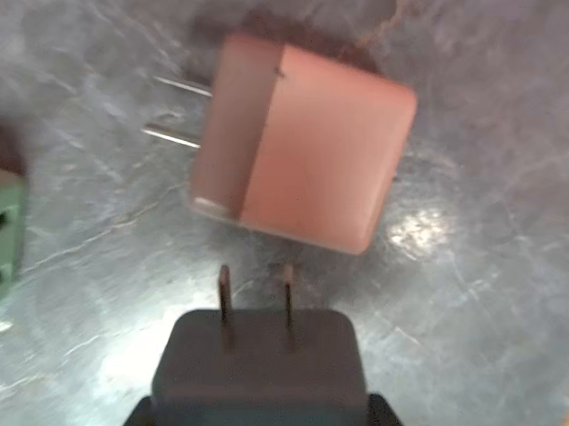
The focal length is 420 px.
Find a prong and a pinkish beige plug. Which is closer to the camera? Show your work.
Prong: at (158, 131), depth ≈ 12.4 cm
Pinkish beige plug: at (308, 123), depth ≈ 9.4 cm
Comparison: 9.4 < 12.4
Closer to the camera: pinkish beige plug
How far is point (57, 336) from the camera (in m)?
0.14
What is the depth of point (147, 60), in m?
0.12
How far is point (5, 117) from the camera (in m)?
0.13
